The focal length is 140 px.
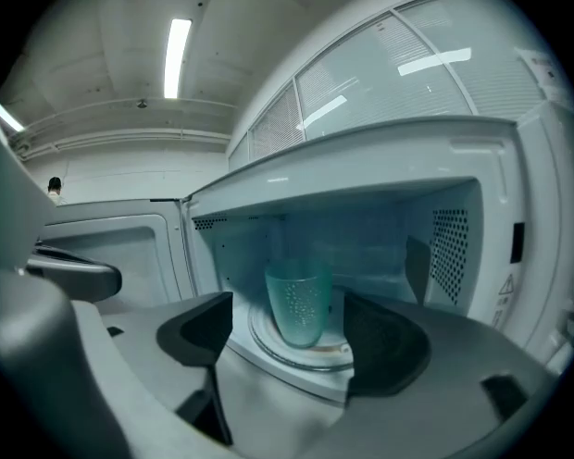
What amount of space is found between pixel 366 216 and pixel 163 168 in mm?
3226

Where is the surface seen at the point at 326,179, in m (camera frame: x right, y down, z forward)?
(0.023, -0.030, 0.078)

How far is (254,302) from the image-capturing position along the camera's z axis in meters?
0.252

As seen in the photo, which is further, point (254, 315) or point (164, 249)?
point (254, 315)

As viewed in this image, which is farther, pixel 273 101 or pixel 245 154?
pixel 245 154

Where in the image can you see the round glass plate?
(266, 346)

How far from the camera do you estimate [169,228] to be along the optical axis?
156 mm

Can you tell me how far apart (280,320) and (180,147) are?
11.038 ft

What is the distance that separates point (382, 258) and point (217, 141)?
3.078 meters

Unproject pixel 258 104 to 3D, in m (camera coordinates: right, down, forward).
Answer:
(-0.357, -1.610, 1.406)

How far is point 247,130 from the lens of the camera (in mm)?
1716

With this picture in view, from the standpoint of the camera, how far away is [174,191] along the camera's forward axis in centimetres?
211.6

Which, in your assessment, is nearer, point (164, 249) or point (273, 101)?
point (164, 249)

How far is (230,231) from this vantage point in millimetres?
245

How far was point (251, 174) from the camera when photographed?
0.108 meters

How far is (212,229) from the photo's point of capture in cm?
20.5

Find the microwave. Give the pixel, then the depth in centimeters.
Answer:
(378, 157), 6.0 centimeters

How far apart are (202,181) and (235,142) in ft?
3.248

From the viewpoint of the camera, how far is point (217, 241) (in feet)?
0.703
